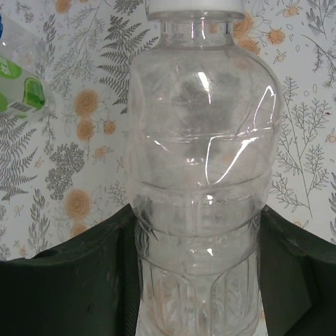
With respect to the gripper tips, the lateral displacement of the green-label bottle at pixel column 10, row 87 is 23.7 centimeters left.
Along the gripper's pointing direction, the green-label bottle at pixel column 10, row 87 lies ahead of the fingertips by 21.1 centimeters.
